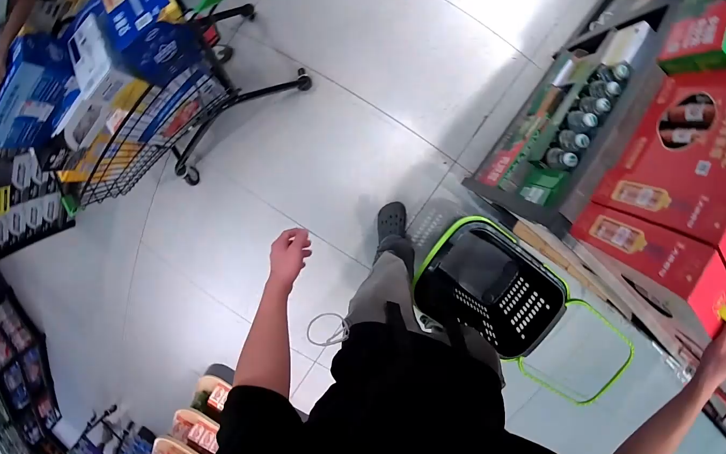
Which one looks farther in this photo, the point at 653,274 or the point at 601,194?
the point at 601,194

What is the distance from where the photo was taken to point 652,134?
0.42 metres

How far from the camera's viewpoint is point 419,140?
135.0 cm

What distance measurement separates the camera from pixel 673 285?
25.6 cm

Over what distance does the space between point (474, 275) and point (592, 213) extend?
962 millimetres

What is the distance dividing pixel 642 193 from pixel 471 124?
3.341 ft

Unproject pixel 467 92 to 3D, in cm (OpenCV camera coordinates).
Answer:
(43.4, -59.3, 130.4)

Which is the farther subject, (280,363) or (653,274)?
(280,363)

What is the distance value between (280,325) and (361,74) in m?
1.17

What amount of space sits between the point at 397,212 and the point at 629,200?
40.19 inches

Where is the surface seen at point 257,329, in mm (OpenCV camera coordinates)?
(-172, 158, 493)

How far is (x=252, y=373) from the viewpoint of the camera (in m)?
0.42

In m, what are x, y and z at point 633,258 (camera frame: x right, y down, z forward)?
(0.375, 0.036, 0.347)

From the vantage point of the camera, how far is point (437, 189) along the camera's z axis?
54.69 inches

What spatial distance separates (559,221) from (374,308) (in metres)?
0.43

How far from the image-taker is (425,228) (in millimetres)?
1434

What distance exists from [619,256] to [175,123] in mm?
1145

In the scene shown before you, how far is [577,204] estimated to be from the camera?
0.53m

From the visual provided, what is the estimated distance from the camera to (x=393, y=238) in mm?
1326

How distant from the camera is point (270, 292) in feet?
1.79
